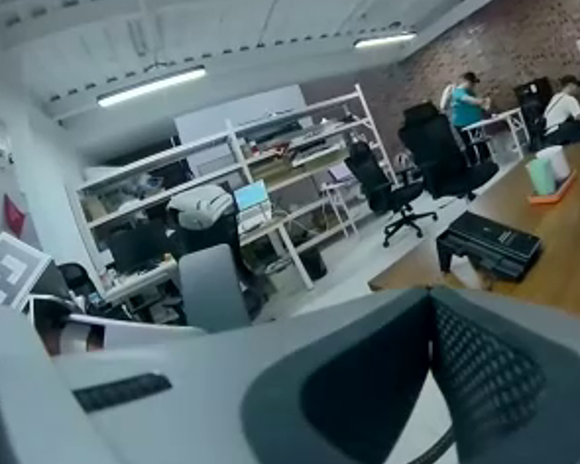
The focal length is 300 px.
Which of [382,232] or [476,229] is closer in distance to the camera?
[476,229]

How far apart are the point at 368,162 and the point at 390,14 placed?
2.510m

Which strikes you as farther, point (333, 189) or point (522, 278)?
point (333, 189)

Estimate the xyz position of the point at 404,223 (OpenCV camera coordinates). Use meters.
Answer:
(1.111, -0.055, 2.879)

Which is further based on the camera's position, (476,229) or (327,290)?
(327,290)

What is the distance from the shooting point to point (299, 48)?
12.226 feet

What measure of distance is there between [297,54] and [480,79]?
2.729 metres

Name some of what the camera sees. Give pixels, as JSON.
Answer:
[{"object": "cord", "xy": [421, 463]}]

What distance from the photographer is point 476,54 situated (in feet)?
10.183

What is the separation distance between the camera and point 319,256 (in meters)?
3.076

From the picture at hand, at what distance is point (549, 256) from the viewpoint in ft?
1.307

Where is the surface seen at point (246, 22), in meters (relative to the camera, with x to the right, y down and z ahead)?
(-0.649, -2.185, 2.909)

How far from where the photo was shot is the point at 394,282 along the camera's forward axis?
0.671m

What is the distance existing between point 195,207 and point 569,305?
165.2 cm

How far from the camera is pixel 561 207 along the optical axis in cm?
48.7

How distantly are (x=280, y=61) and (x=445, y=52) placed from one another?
260.8 centimetres

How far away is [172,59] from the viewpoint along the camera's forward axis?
3.343m

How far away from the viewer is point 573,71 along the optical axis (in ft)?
6.459
